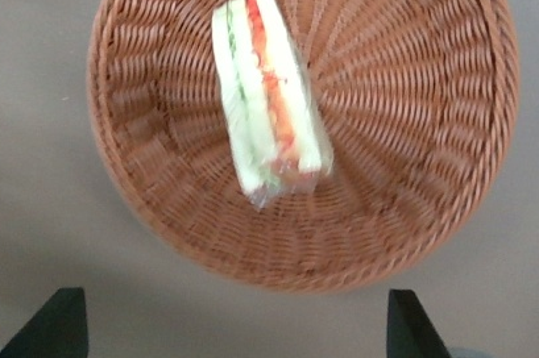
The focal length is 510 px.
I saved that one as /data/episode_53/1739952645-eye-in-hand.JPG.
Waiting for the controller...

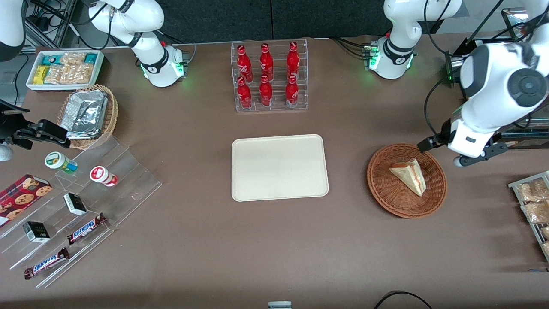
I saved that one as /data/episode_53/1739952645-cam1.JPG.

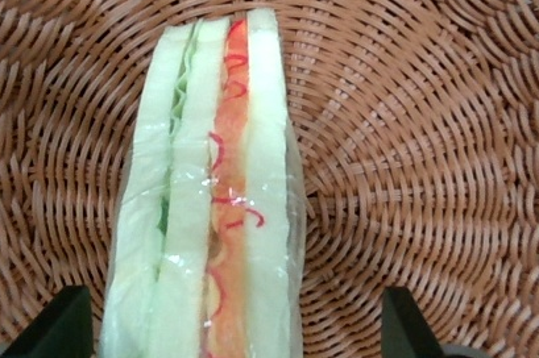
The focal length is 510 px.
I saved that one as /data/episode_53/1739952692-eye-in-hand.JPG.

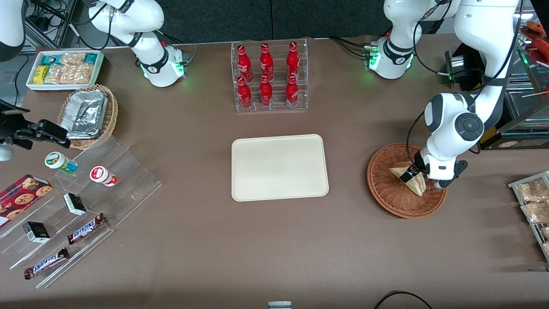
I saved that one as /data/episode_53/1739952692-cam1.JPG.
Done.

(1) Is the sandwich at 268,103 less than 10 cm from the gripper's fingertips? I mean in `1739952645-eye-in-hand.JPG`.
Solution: No.
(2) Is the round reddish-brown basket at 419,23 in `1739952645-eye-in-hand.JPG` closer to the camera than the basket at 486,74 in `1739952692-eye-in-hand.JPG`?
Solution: No.
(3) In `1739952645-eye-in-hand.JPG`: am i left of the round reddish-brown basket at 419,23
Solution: Yes.
